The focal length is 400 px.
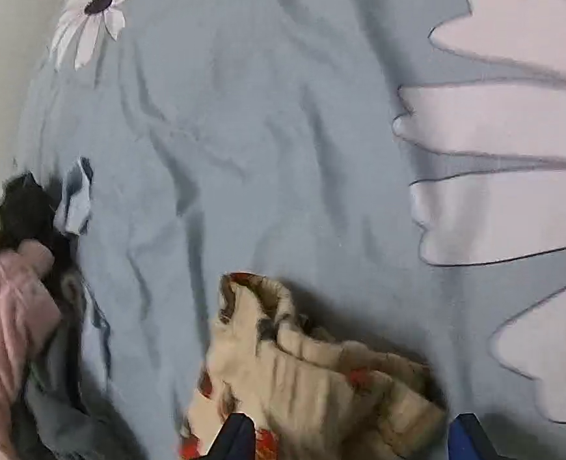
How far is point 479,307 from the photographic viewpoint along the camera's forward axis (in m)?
0.110

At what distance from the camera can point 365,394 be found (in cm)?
11.7

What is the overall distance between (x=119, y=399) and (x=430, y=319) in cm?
33.6

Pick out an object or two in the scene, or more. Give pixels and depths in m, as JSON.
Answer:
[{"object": "pale blue sheet", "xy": [286, 86], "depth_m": 0.185}]

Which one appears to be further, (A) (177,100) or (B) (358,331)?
(A) (177,100)

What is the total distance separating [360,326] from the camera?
0.477ft

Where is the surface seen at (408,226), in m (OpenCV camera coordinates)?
(0.042, -0.002, 0.132)

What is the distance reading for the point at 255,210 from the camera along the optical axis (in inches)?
7.84

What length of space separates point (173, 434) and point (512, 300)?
0.269 meters

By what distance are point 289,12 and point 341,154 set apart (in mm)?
88

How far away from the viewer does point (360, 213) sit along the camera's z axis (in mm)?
149

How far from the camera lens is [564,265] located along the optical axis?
91 millimetres

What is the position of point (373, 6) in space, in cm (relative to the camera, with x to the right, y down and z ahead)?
(3.2, -9.5, 14.7)

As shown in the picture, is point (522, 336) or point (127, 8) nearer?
point (522, 336)

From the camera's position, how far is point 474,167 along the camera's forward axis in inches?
4.49

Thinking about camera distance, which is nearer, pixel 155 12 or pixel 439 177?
pixel 439 177

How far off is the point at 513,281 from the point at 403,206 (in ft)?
0.152

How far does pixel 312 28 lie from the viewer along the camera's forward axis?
172mm
